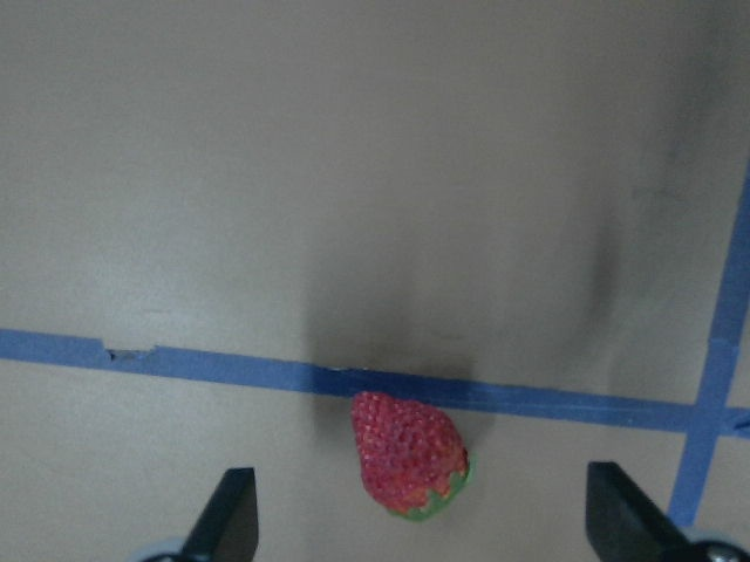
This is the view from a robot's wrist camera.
How wide must the gripper open to fit around the red strawberry? Answer in a sentence.
Answer:
It's about 1.1 inches across.
distance camera the red strawberry
Tell me briefly.
Answer:
About 5.8 inches.
